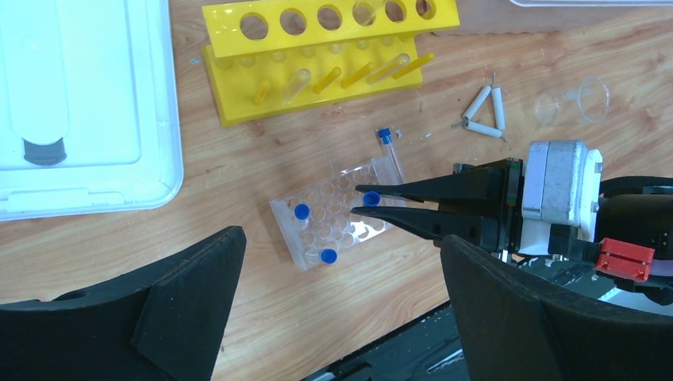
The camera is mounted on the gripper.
Prompt: Work out how far the spot at pixel (376, 87) is from the camera's viewpoint.
a: 0.228 m
b: 0.385 m
c: 0.649 m
d: 1.096 m
Response: b

Prompt: Work out how far the spot at pixel (641, 226) is from the camera's viewpoint.
a: 0.467 m
b: 0.195 m
c: 0.302 m
Response: b

Prompt: Work out how far the spot at pixel (101, 81) is from the camera's viewpoint.
a: 0.463 m
b: 1.071 m
c: 0.305 m
d: 0.705 m
Response: c

Prompt: Work out how far the spot at pixel (39, 283) is from the camera's viewpoint.
a: 0.143 m
b: 0.298 m
Response: b

Prompt: Work out how far the spot at pixel (194, 86) is from the camera's viewpoint.
a: 0.210 m
b: 0.084 m
c: 0.133 m
d: 0.334 m
Response: d

Prompt: Work out how far the spot at pixel (633, 158) is from the camera's viewpoint.
a: 0.187 m
b: 0.323 m
c: 0.559 m
d: 0.966 m
Response: c

Prompt: How far does the spot at pixel (513, 137) lie from the point of view of this shot?
a: 0.470 m
b: 0.929 m
Response: a

Prompt: What's the distance between the spot at pixel (513, 137) and the spot at pixel (194, 86)?
a: 0.872 m
b: 0.406 m
Response: b

